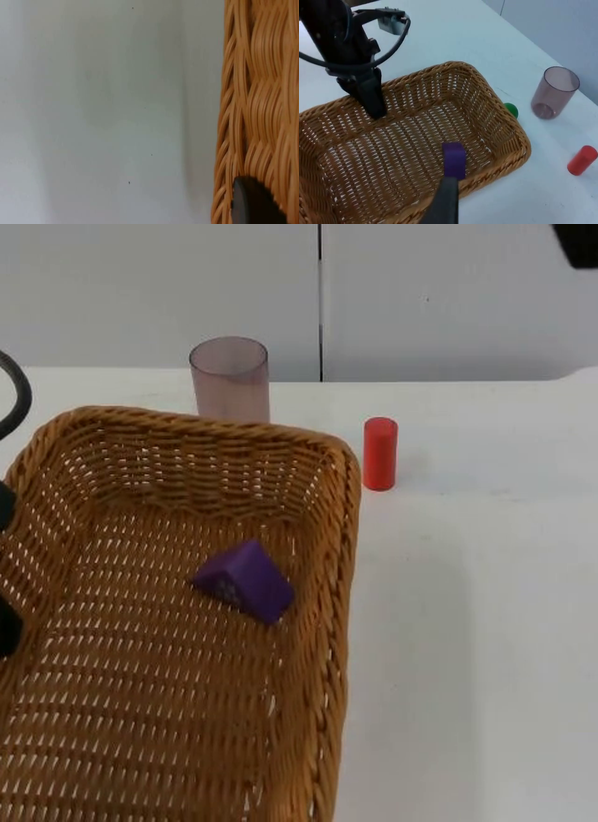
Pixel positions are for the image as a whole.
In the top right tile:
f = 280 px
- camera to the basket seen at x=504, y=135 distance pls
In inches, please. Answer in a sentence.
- Measured from the camera, the basket seen at x=504, y=135 is 18.3 inches away.
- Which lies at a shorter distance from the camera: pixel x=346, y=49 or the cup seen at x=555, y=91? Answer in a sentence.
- Of pixel x=346, y=49 and the cup seen at x=555, y=91, the camera is closer to pixel x=346, y=49.
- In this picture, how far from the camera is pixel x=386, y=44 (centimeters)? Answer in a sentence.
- The distance between the lens and pixel x=386, y=44 is 72.2 centimeters.
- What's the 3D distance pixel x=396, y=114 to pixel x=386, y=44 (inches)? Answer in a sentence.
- The vector from pixel x=396, y=114 to pixel x=386, y=44 has a length of 10.5 inches.
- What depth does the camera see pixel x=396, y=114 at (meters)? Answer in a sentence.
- Looking through the camera, pixel x=396, y=114 is about 0.535 meters away.
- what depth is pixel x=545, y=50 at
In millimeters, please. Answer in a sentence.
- Along the camera's viewing axis, pixel x=545, y=50 is 773 millimeters out.
